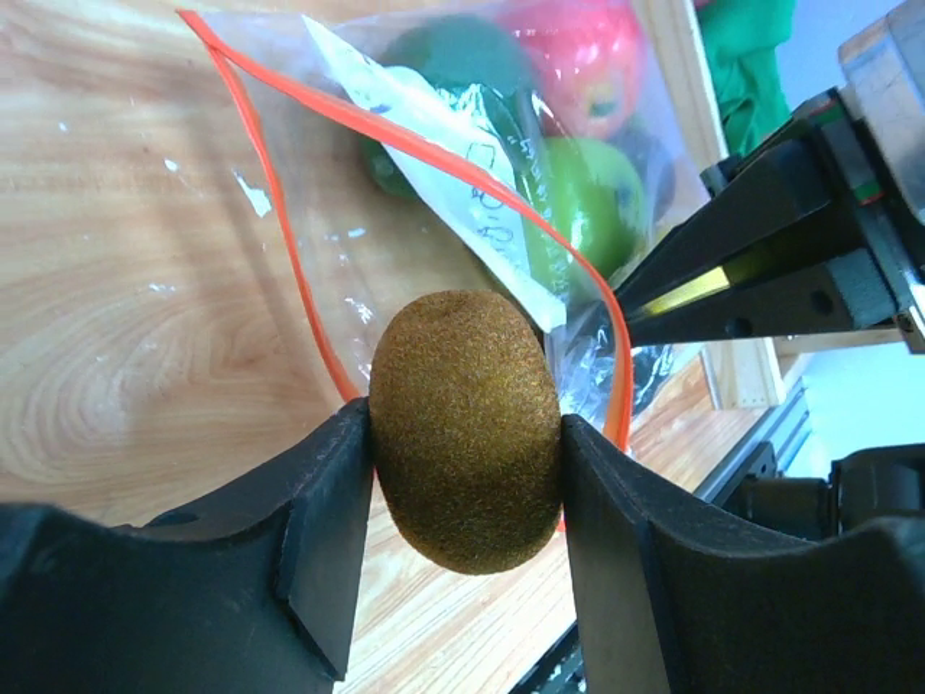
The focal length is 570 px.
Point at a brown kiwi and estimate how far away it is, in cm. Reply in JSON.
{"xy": [466, 425], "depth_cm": 12.1}
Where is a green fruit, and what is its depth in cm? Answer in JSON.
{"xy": [586, 203], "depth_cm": 23.1}
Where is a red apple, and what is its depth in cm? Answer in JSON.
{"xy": [586, 60], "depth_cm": 24.7}
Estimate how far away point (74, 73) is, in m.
0.159
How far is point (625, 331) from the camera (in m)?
0.198
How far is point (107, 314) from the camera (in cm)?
15.7
